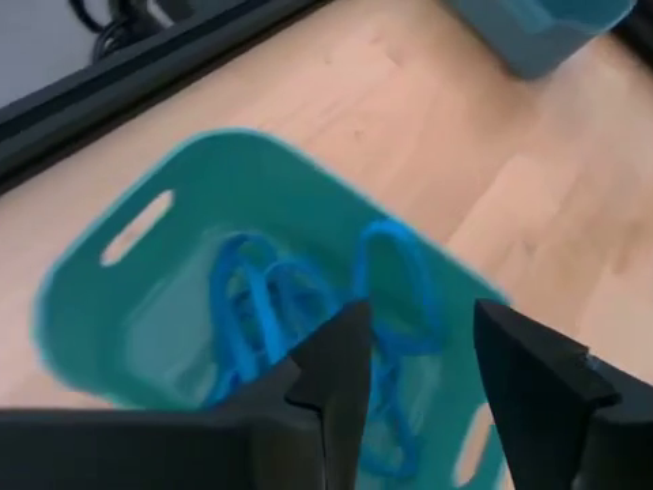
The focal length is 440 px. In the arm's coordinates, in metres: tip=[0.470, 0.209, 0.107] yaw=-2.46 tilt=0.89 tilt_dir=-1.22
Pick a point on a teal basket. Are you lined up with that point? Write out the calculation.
Teal basket: at (124, 313)
Where the gripper would land if it went straight down: (321, 392)
Gap right in the picture ~ -0.082 m
Gap up in the picture ~ 0.023 m
Picture right, in the arm's axes = (cos(yaw), sin(yaw)) = (cos(-2.46), sin(-2.46)) = (-0.777, -0.630)
Picture up, in the arm's axes = (-sin(yaw), cos(yaw)) = (0.630, -0.777)
Move = gap right * picture right + gap up * picture up = -0.082 * (-0.777, -0.630) + 0.023 * (0.630, -0.777) = (0.078, 0.034) m
Target = tip + move = (0.470, 0.209) + (0.078, 0.034) = (0.548, 0.243) m
Distance to move = sqrt(0.078**2 + 0.034**2) = 0.085 m
Lined up (within 0.02 m)? 0.085 >= 0.02, so no
